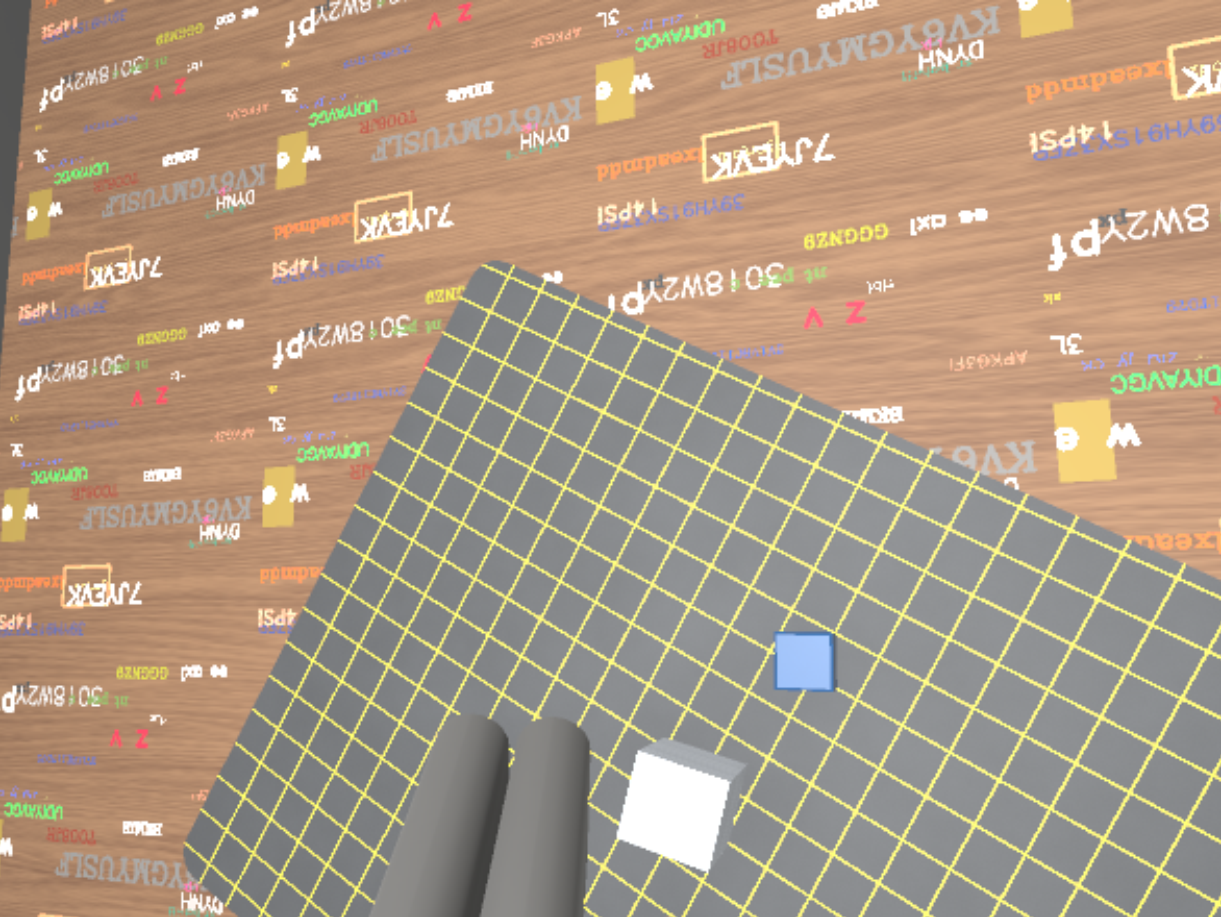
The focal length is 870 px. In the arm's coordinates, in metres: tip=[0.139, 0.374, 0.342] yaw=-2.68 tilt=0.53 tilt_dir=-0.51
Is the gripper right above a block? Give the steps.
Block: pixel (805, 661)
Going straight down, the gripper lands at: (798, 663)
Gap right in the picture ≈ 0.003 m
Gap up in the picture ≈ 0.001 m
Picture right, in the arm's axes = (cos(yaw), sin(yaw)) = (cos(-2.68), sin(-2.68)) = (-0.895, -0.445)
Picture up, in the arm's axes = (-sin(yaw), cos(yaw)) = (0.445, -0.895)
Move = gap right · picture right + gap up · picture up = 0.003 · (-0.895, -0.445) + 0.001 · (0.445, -0.895) = (-0.002, -0.002) m
Goal = tip + move = (0.139, 0.374) + (-0.002, -0.002) = (0.137, 0.372) m
Distance to move = √((-0.002)² + (-0.002)²) = 0.003 m
Lined up (within 0.02 m)? 0.003 < 0.02, so yes
